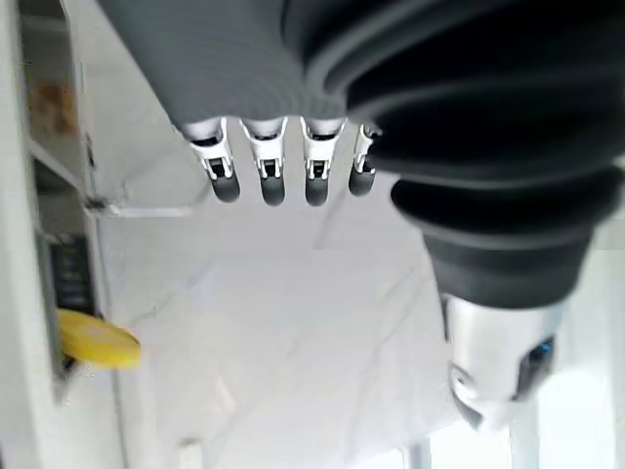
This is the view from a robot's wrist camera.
Estimate depth: the surface at [161, 451]. Roughly is fine. Reply in plain English.
Answer: Close to 89 cm.
For this image, determine the depth of the surface at [214, 360]. Roughly is fine. Reply in plain English.
Answer: 95 cm or so.
The surface at [407, 385] is less than 72 cm from camera, true?
Answer: no
Please tell me the depth of the surface at [302, 63] as seen from the camera. Roughly is fine. Reply in plain English.
Answer: Close to 7 cm.
Which is closest to the camera between the surface at [343, 241] and the surface at [230, 42]? Reply in plain English.
Answer: The surface at [230, 42] is closest.
Measure the surface at [214, 360] to the surface at [230, 42], straight line. Roughly is fine. Reply in plain English.
Answer: About 100 cm apart.
The surface at [132, 292] — depth? Roughly is fine. Reply in plain English.
Answer: It's about 85 cm away.
